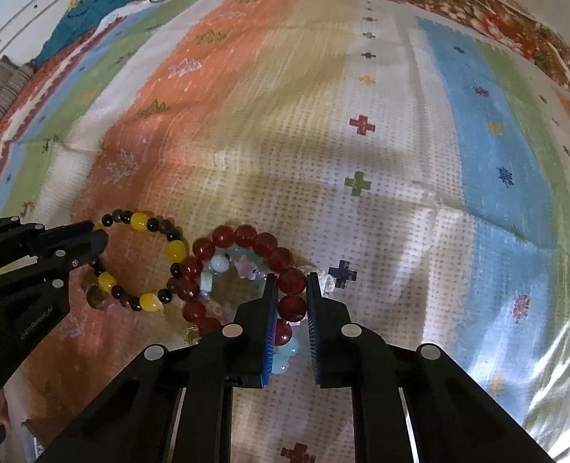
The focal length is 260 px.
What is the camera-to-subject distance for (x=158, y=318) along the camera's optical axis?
0.460 feet

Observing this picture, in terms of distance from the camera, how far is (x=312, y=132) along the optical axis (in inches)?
6.74

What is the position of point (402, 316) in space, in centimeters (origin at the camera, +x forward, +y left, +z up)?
(12.8, -6.6, -4.9)

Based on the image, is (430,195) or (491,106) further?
(491,106)

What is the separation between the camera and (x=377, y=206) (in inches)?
5.89

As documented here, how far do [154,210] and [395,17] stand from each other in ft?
1.368

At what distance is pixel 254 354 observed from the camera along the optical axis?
7.1 cm

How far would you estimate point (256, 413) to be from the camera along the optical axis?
0.118 metres

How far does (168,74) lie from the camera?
21.7 centimetres

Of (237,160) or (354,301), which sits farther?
(237,160)

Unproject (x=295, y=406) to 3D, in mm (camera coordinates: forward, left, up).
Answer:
(117, -5, -97)

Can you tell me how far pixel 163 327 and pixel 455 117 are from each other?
0.286 meters

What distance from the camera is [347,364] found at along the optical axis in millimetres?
68

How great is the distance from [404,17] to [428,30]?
48 mm

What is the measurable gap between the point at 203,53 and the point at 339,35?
0.158m

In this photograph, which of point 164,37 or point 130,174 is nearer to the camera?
point 130,174

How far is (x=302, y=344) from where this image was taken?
12.9cm
